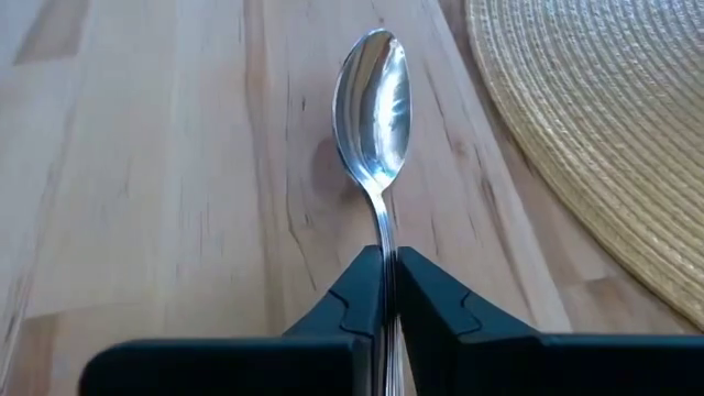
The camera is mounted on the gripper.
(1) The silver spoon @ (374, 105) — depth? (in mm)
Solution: 117 mm
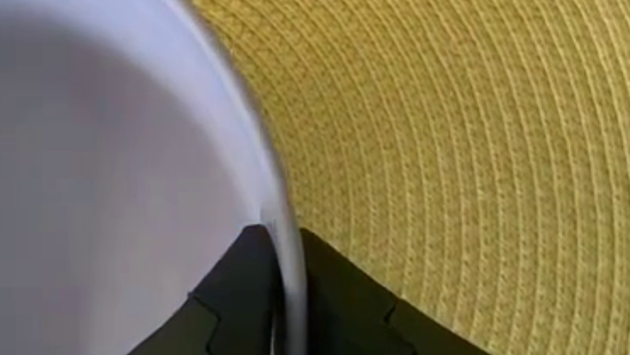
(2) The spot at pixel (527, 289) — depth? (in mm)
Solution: 160 mm
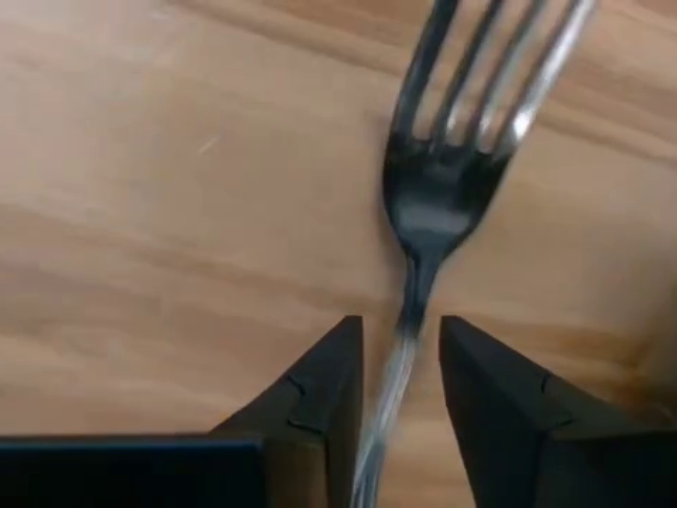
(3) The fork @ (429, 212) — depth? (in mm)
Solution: 104 mm
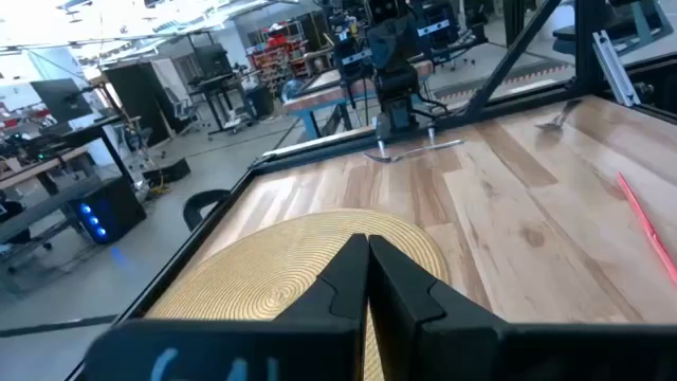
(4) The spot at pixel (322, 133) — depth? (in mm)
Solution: 1998 mm
